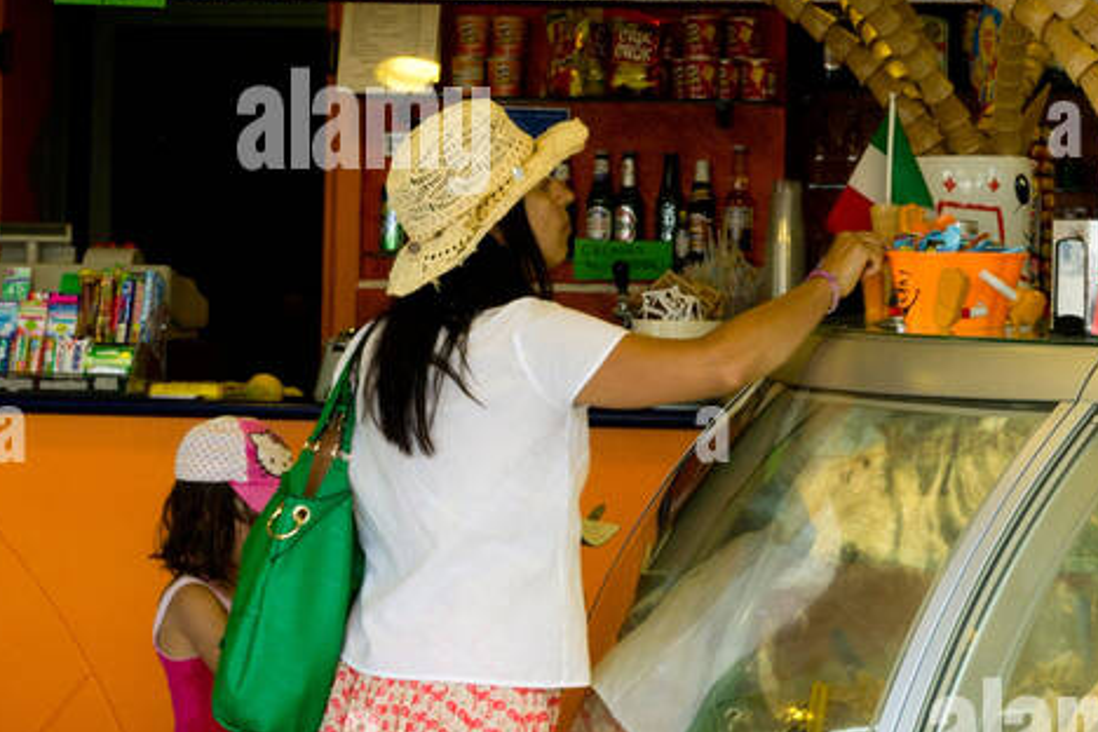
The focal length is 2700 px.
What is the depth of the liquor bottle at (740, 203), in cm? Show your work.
Edges: (739, 143), (739, 257)
Physical span ≈ 34.4 cm
Span in the image = 257 - 143 = 114 px
Distance from the camera = focal length × physical span / span in the image = 2700 × 34.4 / 114 = 814.7 cm
